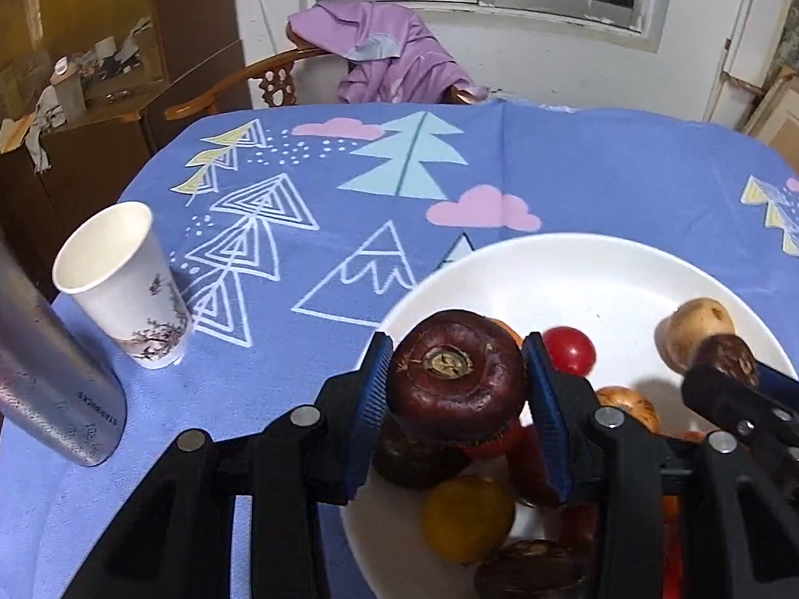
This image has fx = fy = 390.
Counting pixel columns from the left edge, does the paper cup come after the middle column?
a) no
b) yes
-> a
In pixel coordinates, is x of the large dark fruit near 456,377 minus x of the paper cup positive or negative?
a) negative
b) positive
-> b
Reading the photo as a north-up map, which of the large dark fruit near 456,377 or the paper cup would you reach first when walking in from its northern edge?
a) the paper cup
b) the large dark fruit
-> a
